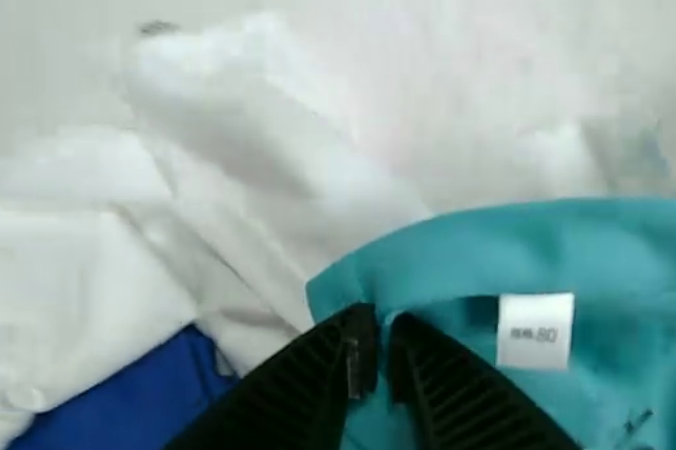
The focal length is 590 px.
true width of the white size tag near (x=533, y=321): 16mm
the bright blue cloth near (x=646, y=273) z distance from camera: 133mm
range to the white size tag near (x=533, y=321): 131mm
